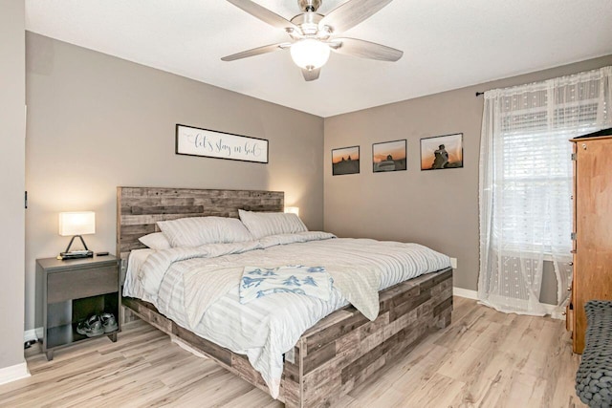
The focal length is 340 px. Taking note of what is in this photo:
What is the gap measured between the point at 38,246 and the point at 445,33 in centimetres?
369

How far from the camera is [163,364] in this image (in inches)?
94.7

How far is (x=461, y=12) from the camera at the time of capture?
2.38 metres

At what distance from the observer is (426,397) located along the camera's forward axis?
6.66 ft

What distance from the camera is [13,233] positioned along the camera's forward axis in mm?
2195

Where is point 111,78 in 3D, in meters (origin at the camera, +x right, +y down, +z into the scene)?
(-1.81, -1.16, 3.14)

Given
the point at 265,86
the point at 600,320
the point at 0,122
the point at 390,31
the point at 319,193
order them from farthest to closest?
the point at 319,193 → the point at 265,86 → the point at 390,31 → the point at 0,122 → the point at 600,320

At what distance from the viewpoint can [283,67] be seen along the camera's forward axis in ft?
11.2

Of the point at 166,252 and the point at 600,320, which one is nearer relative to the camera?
the point at 600,320

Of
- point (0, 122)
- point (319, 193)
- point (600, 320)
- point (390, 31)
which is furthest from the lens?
point (319, 193)

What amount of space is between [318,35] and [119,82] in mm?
2089

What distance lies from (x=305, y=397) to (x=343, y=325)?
42cm

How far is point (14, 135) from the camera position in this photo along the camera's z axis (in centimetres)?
220

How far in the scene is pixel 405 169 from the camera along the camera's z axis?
4527 millimetres

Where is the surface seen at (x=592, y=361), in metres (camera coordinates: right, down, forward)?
(1.09, 0.60, 1.28)

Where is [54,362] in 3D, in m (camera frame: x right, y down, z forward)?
(-1.80, 1.13, 2.42)

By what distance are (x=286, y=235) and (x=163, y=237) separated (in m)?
1.23

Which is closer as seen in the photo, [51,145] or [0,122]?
[0,122]

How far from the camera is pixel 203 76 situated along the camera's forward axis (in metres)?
3.66

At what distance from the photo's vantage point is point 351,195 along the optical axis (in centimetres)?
512

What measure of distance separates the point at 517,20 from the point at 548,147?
1.48 meters

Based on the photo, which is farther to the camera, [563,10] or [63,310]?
[63,310]

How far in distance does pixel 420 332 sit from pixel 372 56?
213cm
